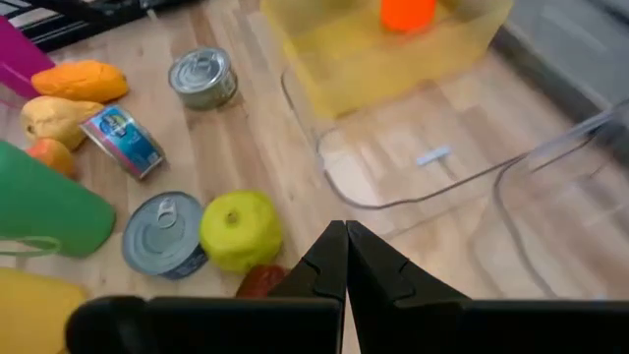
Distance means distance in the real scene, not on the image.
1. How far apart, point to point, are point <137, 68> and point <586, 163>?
Approx. 59.7 centimeters.
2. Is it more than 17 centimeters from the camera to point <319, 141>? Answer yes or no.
Yes.
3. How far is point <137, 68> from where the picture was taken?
Approx. 49.6 centimeters.
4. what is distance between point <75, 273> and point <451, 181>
Approx. 41.1 centimeters.
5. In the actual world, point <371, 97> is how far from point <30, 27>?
Approx. 62.2 centimeters.
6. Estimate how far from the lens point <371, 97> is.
Approx. 38.4 centimeters.
